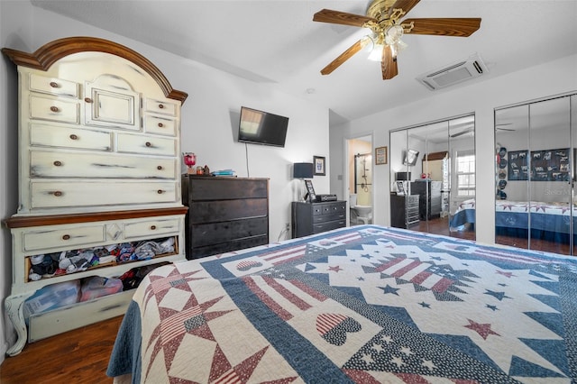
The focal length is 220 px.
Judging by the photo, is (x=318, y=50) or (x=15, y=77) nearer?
(x=15, y=77)

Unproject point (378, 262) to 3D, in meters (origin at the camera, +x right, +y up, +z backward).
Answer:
(0.51, -0.40, -1.24)

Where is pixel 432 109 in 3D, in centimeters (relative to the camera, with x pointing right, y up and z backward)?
(236, 135, -361)

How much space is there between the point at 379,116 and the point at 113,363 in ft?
15.8

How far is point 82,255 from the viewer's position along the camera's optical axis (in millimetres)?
1709

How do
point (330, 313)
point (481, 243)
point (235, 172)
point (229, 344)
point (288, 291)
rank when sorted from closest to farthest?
1. point (229, 344)
2. point (330, 313)
3. point (288, 291)
4. point (481, 243)
5. point (235, 172)

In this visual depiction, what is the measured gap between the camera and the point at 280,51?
7.97ft

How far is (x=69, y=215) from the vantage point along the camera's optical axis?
159cm

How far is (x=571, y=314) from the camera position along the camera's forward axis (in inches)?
28.7

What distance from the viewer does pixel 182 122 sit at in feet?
8.41

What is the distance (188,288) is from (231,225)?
1.53m

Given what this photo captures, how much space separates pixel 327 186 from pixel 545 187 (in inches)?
113

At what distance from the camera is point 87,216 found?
1.64 metres

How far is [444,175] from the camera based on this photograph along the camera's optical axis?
3.64 meters

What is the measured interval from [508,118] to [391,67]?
2195mm

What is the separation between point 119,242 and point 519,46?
431 cm

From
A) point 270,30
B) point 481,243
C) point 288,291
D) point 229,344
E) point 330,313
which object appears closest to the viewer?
point 229,344

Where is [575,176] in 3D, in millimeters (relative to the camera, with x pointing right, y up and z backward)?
(3400, 187, -2600)

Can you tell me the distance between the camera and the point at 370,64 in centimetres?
264

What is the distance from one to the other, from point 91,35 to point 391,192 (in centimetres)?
466

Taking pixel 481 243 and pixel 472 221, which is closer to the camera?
pixel 481 243

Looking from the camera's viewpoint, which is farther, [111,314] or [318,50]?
[318,50]

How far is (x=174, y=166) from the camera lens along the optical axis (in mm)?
2086
